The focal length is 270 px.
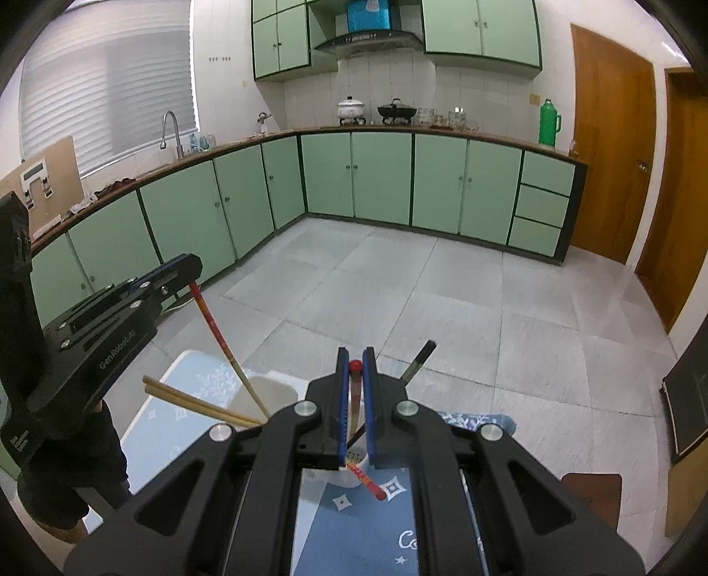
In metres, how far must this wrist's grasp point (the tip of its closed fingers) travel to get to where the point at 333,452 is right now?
0.07

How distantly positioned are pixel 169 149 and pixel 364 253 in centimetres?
162.4

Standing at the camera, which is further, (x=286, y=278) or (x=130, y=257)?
(x=286, y=278)

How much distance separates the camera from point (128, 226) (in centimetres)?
96.2

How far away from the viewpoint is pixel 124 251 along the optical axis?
970 millimetres

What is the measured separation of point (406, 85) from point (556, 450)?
8.423 ft

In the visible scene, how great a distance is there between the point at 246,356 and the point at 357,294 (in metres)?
0.65

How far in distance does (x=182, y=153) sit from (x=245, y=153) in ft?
1.64

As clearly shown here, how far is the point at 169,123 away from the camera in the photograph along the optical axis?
51.31 inches

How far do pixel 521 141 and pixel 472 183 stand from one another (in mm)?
504

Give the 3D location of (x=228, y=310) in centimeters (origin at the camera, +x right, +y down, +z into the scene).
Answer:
(-68.1, 11.2, 135.4)

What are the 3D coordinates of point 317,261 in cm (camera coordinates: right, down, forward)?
(-23.9, -17.8, 171.0)

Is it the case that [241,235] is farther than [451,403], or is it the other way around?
[241,235]

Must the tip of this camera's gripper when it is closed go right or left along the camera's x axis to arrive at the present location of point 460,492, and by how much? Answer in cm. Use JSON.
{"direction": "right", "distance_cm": 2.1}

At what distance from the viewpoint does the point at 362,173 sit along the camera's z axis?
190.0cm

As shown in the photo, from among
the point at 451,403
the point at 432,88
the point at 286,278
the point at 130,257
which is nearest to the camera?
the point at 451,403

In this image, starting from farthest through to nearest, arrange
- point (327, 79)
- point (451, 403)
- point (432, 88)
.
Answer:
point (327, 79)
point (432, 88)
point (451, 403)

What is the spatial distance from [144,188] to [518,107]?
2554 millimetres

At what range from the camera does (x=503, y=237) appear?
167.8 cm

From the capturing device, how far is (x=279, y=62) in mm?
1639

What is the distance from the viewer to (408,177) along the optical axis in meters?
1.76

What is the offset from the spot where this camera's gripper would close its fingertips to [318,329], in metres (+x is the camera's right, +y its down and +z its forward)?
(-0.169, 0.147, 1.096)

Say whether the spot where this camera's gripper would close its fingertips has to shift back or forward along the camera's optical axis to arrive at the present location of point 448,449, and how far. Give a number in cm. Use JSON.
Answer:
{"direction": "back", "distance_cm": 7.3}

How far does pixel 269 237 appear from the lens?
2.04 meters

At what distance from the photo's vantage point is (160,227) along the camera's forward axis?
113.3 cm

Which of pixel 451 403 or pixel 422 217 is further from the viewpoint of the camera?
pixel 422 217

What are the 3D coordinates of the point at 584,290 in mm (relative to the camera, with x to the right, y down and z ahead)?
(1549, 5, 1342)
